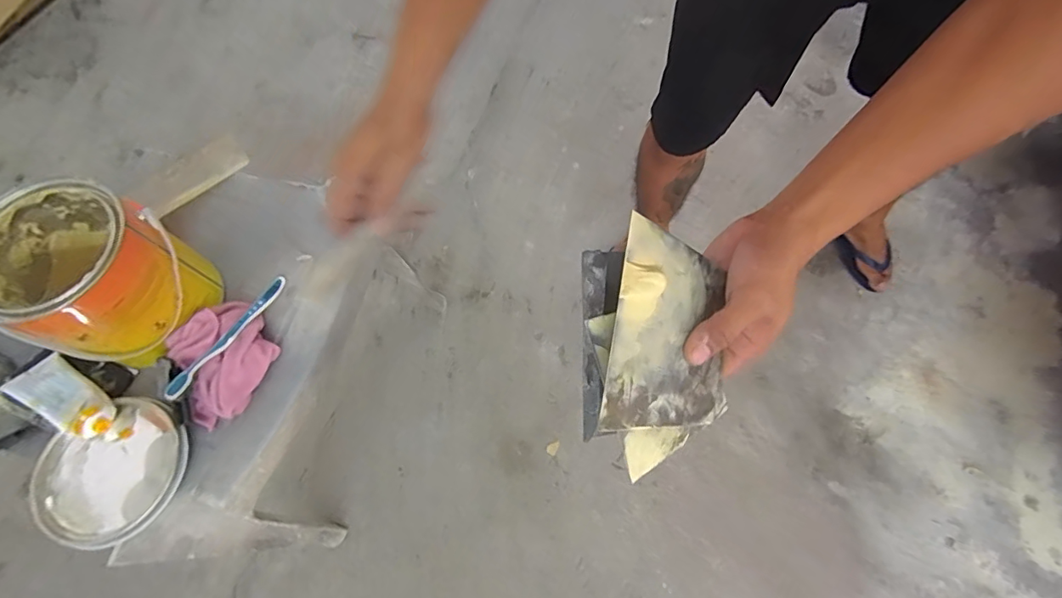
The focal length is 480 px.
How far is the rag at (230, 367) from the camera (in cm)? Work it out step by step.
Opposite edges: (189, 401), (281, 350)
True size parallel to the image plane ≈ 12.1 cm
Size in pixels = √((281 − 189)² + (401 − 350)²) = 105 px
Distance = focal length × true size ÷ size in pixels = 480 × 12.1 ÷ 105 = 55.3 cm
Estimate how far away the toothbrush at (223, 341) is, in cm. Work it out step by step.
Opposite edges: (284, 277), (165, 399)
True size parallel to the image plane ≈ 19.6 cm
Size in pixels = √((284 − 165)² + (399 − 277)²) = 170 px
Distance = focal length × true size ÷ size in pixels = 480 × 19.6 ÷ 170 = 55.3 cm
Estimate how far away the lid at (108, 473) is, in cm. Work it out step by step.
Opposite edges: (31, 472), (185, 472)
True size parallel to the image plane ≈ 16.5 cm
Size in pixels = 185 − 31 = 154 px
Distance = focal length × true size ÷ size in pixels = 480 × 16.5 ÷ 154 = 51.4 cm
